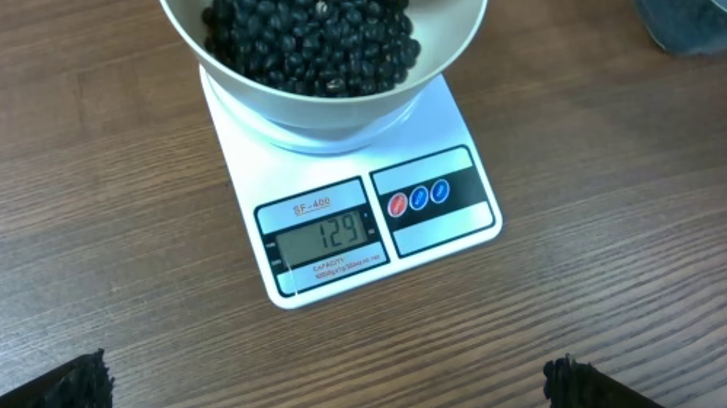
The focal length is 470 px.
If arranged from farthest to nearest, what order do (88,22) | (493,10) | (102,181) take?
(493,10), (88,22), (102,181)

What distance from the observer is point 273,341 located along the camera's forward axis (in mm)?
273

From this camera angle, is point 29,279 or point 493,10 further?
point 493,10

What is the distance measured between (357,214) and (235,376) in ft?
0.384

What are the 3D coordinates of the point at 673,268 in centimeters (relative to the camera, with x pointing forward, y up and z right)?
(32.7, -4.4, 21.0)

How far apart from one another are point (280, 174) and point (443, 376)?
155mm

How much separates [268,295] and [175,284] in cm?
5.5

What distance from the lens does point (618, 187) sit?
341 millimetres

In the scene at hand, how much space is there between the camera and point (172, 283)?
10.77 inches

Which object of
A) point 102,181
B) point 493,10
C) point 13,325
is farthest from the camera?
point 493,10

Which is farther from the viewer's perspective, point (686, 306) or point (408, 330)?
point (686, 306)

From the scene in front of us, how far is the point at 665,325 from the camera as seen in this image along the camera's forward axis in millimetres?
313

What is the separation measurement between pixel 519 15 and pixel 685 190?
178 millimetres

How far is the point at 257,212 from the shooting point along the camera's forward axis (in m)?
0.273

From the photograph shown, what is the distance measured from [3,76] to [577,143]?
39.4cm

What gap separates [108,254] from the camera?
0.895 feet

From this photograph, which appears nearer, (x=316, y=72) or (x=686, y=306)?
(x=316, y=72)

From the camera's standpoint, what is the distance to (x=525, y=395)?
0.937ft

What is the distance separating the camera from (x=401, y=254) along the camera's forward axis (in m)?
0.284

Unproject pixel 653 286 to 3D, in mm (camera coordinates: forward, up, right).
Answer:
(321, -55, 193)

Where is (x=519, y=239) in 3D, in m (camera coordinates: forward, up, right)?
(0.317, -0.024, 0.102)

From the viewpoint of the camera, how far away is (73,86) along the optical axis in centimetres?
30.2

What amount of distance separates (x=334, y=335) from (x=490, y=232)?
11.5cm
